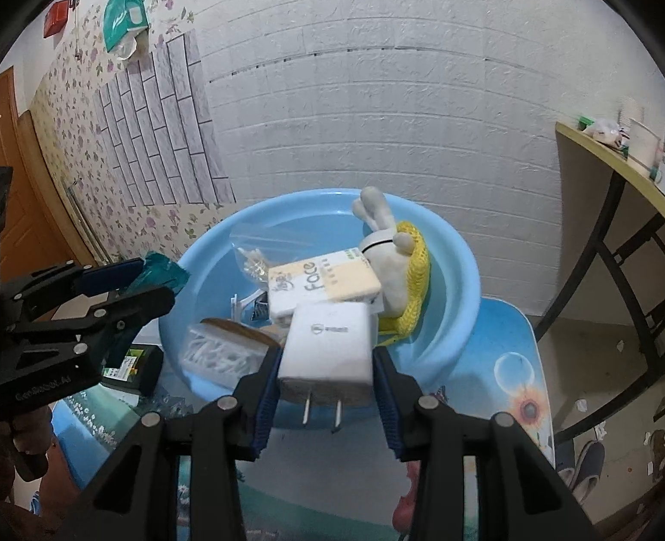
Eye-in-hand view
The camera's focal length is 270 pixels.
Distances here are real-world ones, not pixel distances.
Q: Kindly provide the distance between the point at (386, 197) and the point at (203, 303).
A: Around 210 millimetres, point to point.
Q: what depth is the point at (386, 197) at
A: Estimated at 269 millimetres.
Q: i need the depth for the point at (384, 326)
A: It's about 225 millimetres away.
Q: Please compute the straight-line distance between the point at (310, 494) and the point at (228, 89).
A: Close to 791 millimetres.
